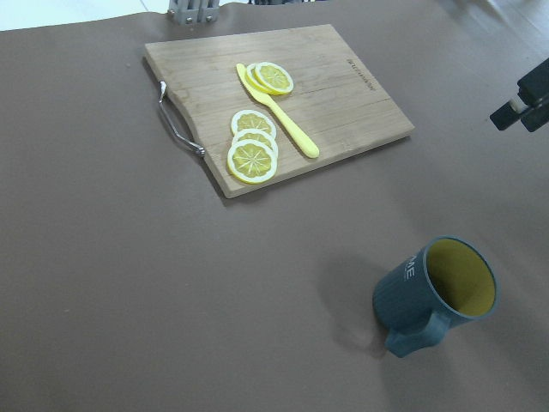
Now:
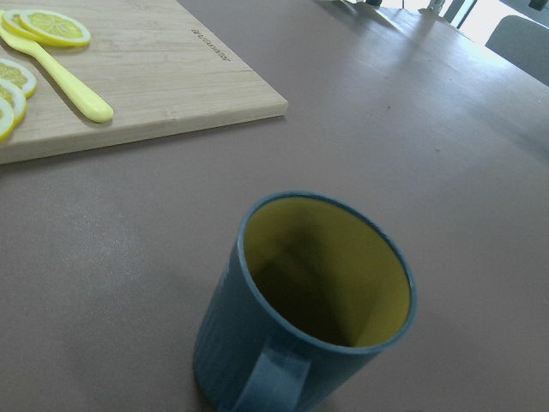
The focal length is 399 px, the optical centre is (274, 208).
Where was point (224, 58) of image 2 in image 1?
[371, 88]
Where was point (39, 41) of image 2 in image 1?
[269, 93]
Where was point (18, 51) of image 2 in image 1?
[260, 103]
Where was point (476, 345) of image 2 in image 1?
[520, 313]
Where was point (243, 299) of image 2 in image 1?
[423, 290]
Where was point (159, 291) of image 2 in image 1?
[353, 265]
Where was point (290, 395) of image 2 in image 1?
[443, 330]
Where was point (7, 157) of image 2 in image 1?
[271, 182]
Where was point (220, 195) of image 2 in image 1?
[375, 205]
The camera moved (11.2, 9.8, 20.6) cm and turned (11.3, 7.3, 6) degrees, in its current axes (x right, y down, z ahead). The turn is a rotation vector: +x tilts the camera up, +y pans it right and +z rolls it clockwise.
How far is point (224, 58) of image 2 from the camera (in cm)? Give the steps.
Match in image 1: (371, 88)
Lens distortion: small
Without the rotation = (371, 88) rotated by (-11.3, -7.3, -6) degrees = (307, 165)
Parallax in y = 165 - 58 = 107 px
Pixels from centre = 165 - 208 = -43 px
Depth = (focal length × move down - pixels from centre × move ahead) / parallax = (399 × 9.8 - (-43) × 20.6) / 107 = (3910.2 - (-885.8)) / 107 = 4796 / 107 = 44.8 cm
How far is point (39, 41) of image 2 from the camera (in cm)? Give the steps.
Match in image 1: (269, 93)
Lens distortion: small
Without the rotation = (269, 93) rotated by (-11.3, -7.3, -6) degrees = (211, 178)
Parallax in x = 211 - 39 = 172 px
Pixels from centre = 211 - 274 = -63 px
Depth = (focal length × move right - pixels from centre × move ahead) / parallax = (399 × 11.2 - (-63) × 20.6) / 172 = (4468.8 - (-1297.8)) / 172 = 5766.6 / 172 = 33.5 cm
